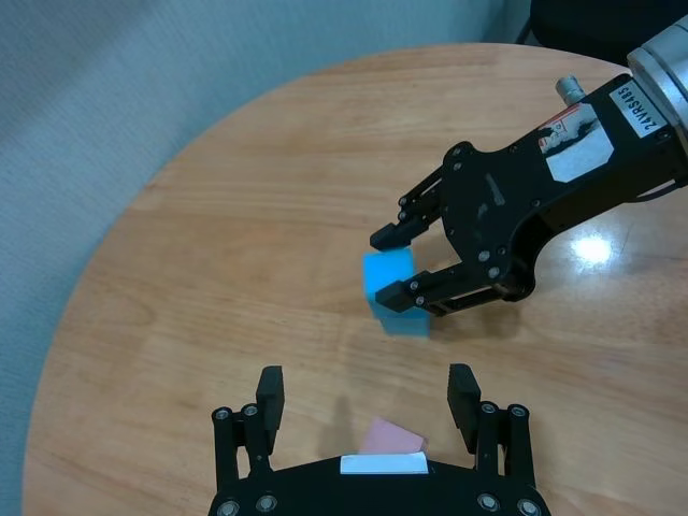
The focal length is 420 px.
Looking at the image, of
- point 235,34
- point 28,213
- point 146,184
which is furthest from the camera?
point 235,34

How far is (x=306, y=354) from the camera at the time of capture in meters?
0.307

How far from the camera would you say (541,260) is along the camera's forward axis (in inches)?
11.56

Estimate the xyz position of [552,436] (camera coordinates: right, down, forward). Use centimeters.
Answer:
(12.2, 10.0, 24.0)

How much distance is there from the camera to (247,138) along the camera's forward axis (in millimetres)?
448

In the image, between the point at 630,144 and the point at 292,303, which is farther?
the point at 292,303

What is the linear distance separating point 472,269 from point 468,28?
1.088 metres

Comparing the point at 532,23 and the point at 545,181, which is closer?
the point at 545,181

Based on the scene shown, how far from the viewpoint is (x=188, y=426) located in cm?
30.5

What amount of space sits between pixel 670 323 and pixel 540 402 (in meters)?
0.093

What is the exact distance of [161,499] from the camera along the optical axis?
0.284 meters

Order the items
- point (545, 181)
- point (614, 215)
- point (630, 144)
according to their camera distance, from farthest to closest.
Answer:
1. point (614, 215)
2. point (545, 181)
3. point (630, 144)

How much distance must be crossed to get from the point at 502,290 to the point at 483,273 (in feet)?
0.041

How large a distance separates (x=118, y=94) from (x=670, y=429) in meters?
0.499

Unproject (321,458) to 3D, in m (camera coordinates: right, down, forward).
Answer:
(-0.011, 0.125, 0.269)

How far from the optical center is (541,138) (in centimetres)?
19.3

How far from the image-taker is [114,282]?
39.8cm

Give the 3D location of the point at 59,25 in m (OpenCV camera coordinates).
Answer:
(-0.231, -0.196, 0.346)

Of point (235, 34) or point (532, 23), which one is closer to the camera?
point (235, 34)

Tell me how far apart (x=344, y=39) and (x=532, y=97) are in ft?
1.296

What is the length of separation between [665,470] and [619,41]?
862mm

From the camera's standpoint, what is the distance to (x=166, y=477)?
290mm

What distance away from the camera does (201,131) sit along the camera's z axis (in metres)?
0.497
